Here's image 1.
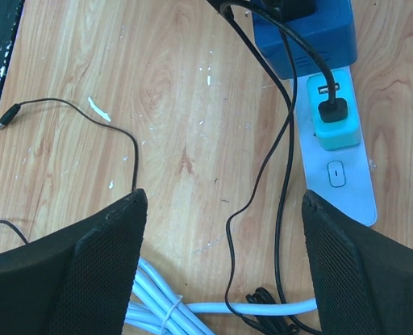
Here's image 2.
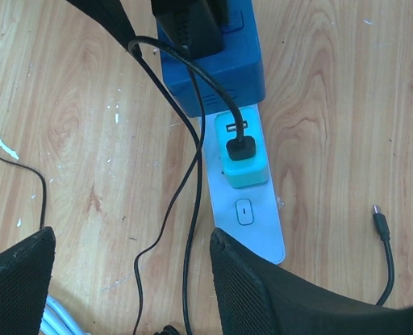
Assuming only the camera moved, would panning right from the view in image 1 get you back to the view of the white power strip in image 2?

yes

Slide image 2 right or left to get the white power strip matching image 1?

right

